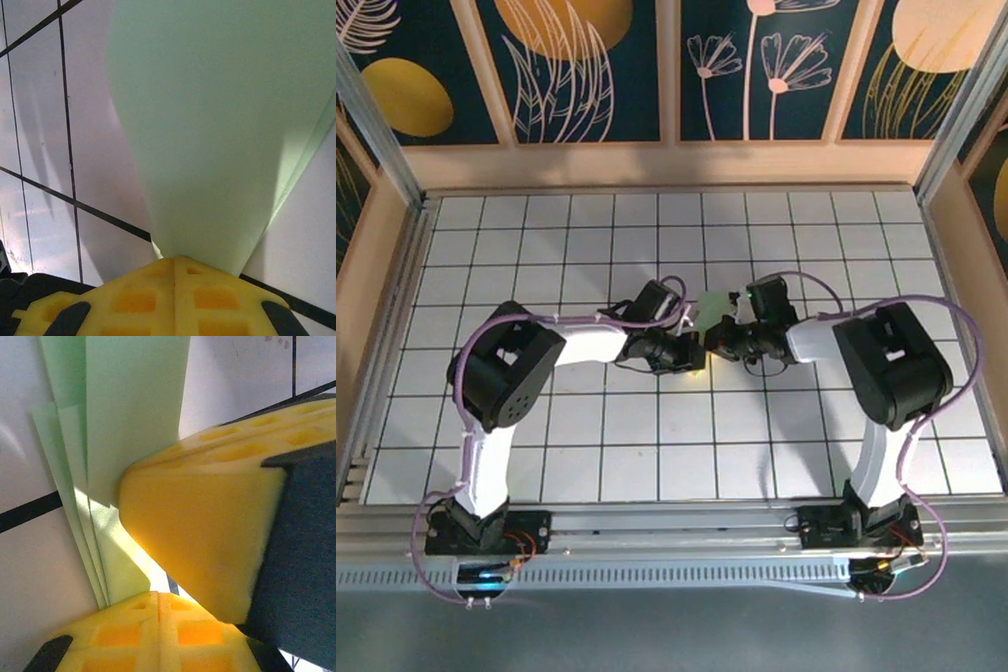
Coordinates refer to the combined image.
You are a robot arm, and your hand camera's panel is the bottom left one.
What's the camera depth reading for the layers at <130, 420>?
roughly 7.4 centimetres
How far do the fingertips need to slide left or right to match up with the layers at <130, 420>?
0.7 centimetres to the left
